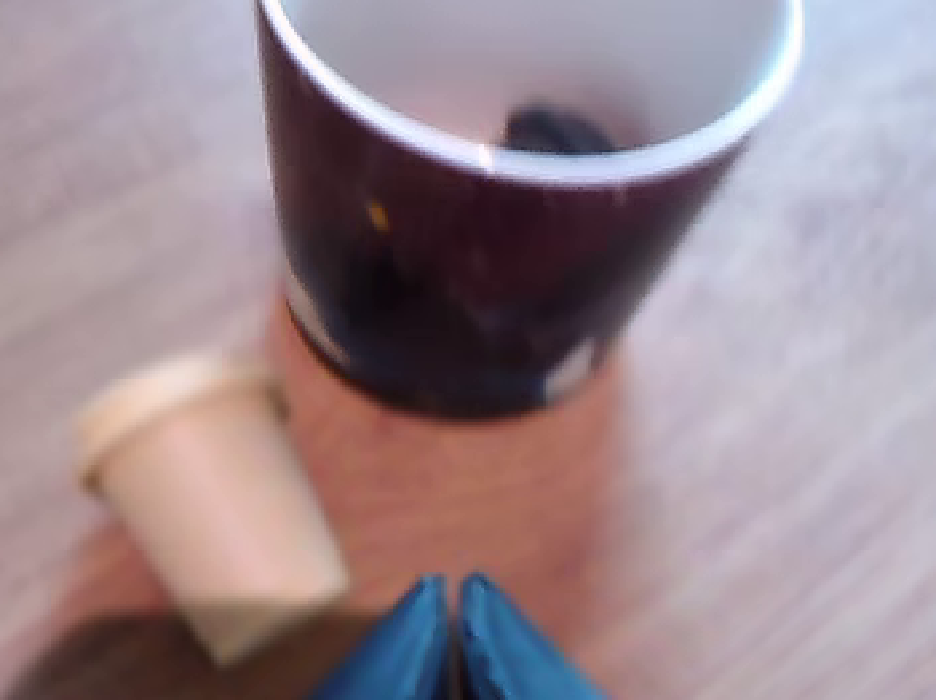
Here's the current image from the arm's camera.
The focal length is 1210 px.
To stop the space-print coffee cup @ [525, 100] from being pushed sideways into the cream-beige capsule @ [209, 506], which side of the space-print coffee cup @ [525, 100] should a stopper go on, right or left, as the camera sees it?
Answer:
Left
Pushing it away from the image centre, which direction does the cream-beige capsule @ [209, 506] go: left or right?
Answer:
Left
